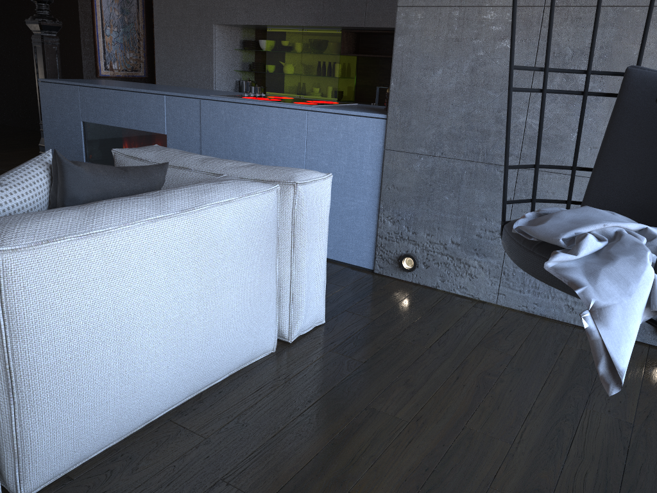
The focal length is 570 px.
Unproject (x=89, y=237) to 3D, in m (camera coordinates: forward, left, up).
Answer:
(1.40, 0.59, 0.03)

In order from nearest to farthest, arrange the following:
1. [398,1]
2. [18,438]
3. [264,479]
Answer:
[18,438]
[264,479]
[398,1]

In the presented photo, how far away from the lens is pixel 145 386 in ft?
5.21

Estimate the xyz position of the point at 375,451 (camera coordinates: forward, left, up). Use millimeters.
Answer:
(1654, -137, -585)

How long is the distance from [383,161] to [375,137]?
0.13 m

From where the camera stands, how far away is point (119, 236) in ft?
4.82

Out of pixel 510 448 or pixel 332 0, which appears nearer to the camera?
pixel 510 448

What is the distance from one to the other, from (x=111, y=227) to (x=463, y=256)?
1.81 meters

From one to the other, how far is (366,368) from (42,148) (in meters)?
3.89

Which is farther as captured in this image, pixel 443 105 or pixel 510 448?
pixel 443 105

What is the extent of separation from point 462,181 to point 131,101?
235cm

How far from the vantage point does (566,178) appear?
8.05 feet

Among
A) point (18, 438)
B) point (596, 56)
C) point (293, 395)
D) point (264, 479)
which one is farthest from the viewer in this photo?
point (596, 56)

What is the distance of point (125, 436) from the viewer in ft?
5.40

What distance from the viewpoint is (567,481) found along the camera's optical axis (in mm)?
1580

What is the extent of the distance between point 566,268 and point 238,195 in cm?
109

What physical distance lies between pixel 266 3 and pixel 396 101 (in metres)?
3.59

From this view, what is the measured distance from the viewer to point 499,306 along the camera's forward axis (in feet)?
9.03

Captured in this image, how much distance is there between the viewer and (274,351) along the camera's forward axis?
2.19 metres

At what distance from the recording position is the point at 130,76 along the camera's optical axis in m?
7.42

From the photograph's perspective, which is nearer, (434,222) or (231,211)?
(231,211)

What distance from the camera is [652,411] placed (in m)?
1.95

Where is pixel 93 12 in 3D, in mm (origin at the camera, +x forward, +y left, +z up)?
(6810, 2807, 2843)
